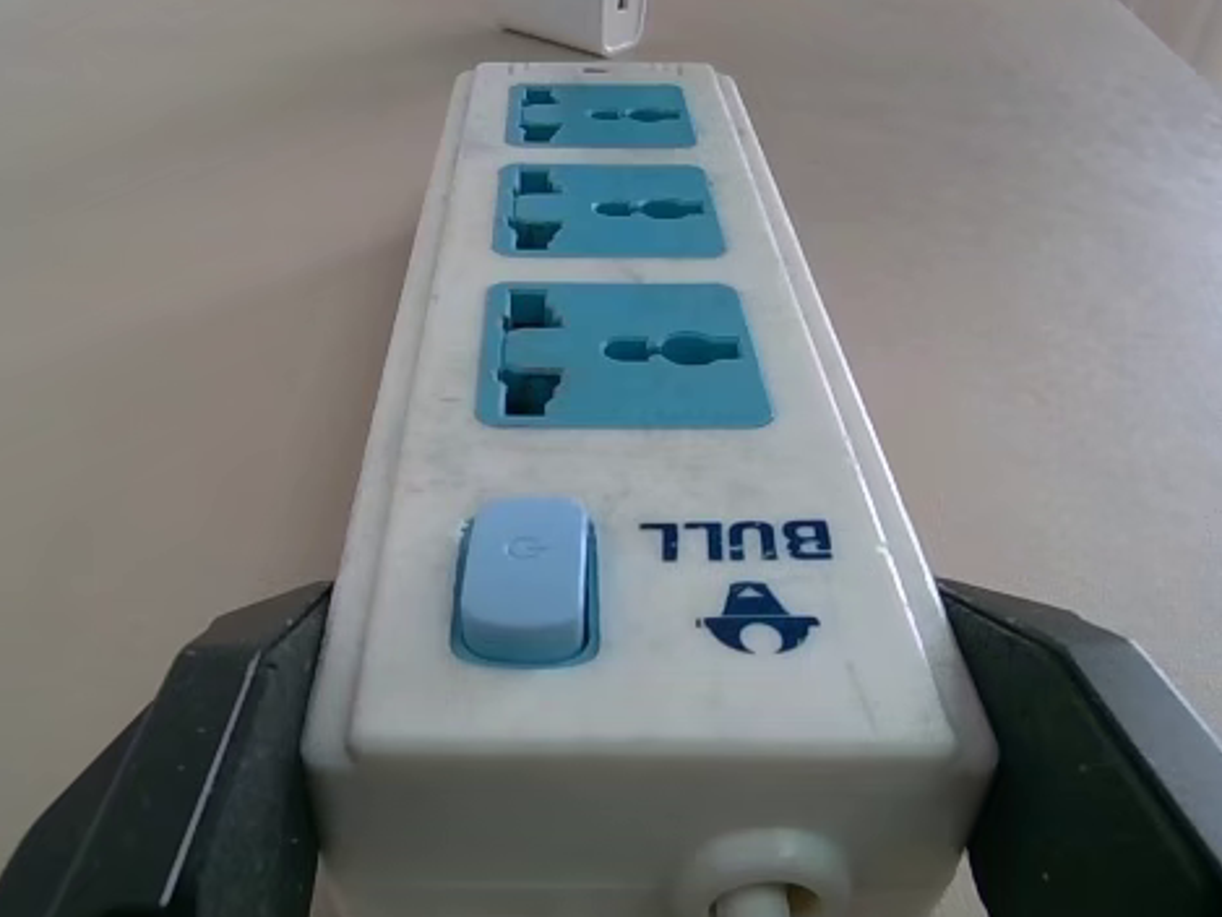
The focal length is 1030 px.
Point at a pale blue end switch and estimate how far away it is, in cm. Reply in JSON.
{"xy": [525, 571], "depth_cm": 8.9}
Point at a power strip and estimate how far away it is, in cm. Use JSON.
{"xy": [642, 665], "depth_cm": 8.6}
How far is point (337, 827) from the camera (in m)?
0.086
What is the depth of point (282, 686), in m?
0.081
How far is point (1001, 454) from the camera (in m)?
0.165
